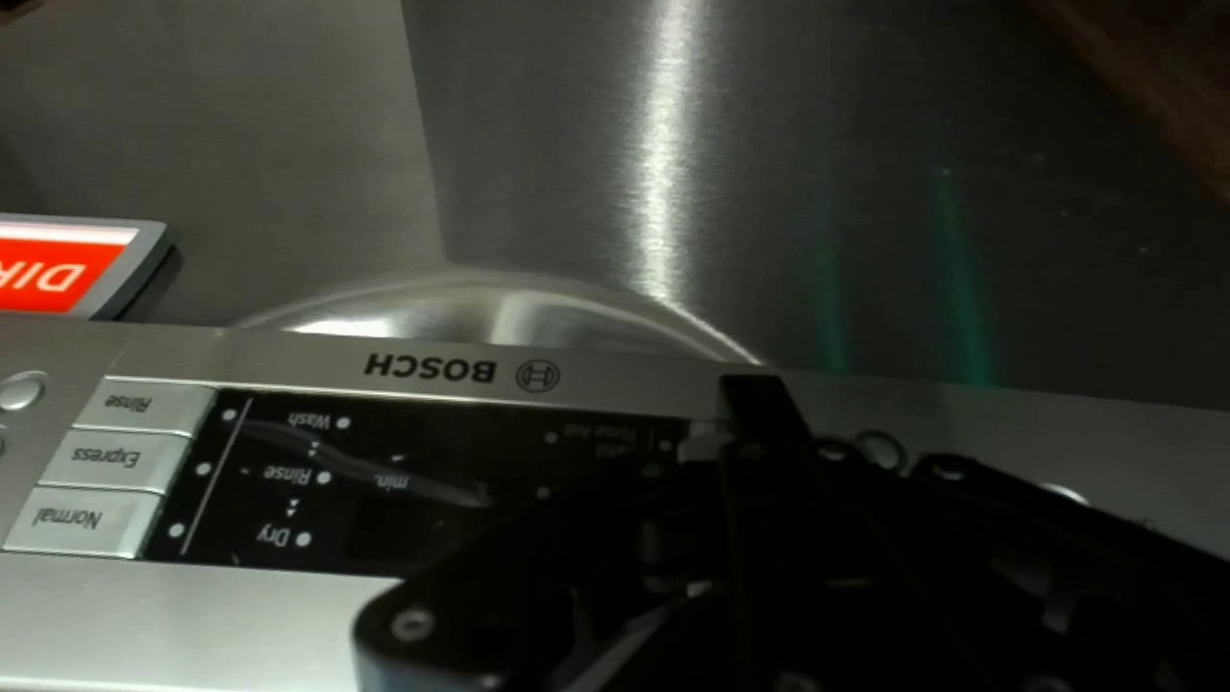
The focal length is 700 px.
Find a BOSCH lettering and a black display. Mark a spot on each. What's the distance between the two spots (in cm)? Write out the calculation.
BOSCH lettering: at (386, 363), depth ≈ 18.3 cm
Black display: at (334, 483), depth ≈ 16.3 cm
Gap in the image plane ≈ 2.8 cm
Depth gap = 18.3 - 16.3 = 2.0 cm
Distance = √(gap in the image plane² + depth gap²) = √(2.8² + 2.0²) = 3.4 cm
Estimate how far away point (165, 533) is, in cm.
15.4
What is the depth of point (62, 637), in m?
0.141
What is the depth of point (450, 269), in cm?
24.1
